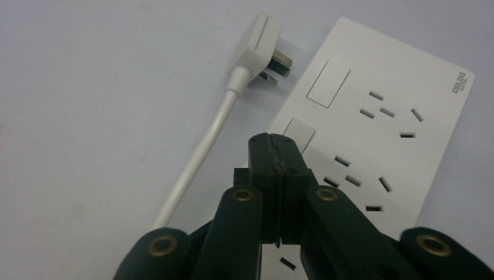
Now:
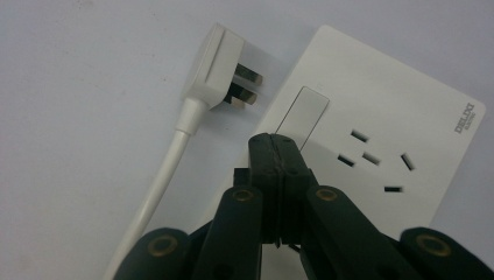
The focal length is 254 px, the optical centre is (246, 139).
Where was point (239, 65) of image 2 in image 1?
[275, 48]
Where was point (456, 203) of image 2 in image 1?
[459, 161]
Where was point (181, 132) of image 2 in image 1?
[231, 91]
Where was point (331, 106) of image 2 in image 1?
[352, 74]
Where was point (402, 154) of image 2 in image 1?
[412, 109]
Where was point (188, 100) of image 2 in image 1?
[237, 68]
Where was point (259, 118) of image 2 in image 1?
[288, 92]
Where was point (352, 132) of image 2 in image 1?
[370, 92]
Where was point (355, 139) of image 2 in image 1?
[373, 98]
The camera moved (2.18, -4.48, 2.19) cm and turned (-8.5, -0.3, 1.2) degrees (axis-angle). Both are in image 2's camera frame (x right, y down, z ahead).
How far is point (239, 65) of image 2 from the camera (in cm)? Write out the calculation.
In image 1: (275, 48)
Lens distortion: small
With the camera's turn undone = (275, 48) rotated by (8.5, 0.3, -1.2) degrees = (276, 2)
Shift in y = 2 - 65 = -63 px
Pixels from centre = 2 - 139 = -137 px
Depth = (focal length * move down - pixels from centre * move ahead) / shift = (254 * (-4.48) - (-137) * 2.19) / (-63) = (-1137.92 - (-300.03)) / (-63) = -837.89 / (-63) = 13.3 cm
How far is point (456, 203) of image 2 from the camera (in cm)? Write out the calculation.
In image 1: (459, 161)
Lens distortion: small
With the camera's turn undone = (459, 161) rotated by (8.5, 0.3, -1.2) degrees = (461, 119)
Shift in y = 119 - 203 = -84 px
Pixels from centre = 119 - 139 = -20 px
Depth = (focal length * move down - pixels from centre * move ahead) / shift = (254 * (-4.48) - (-20) * 2.19) / (-84) = (-1137.92 - (-43.8)) / (-84) = -1094.12 / (-84) = 13.0 cm
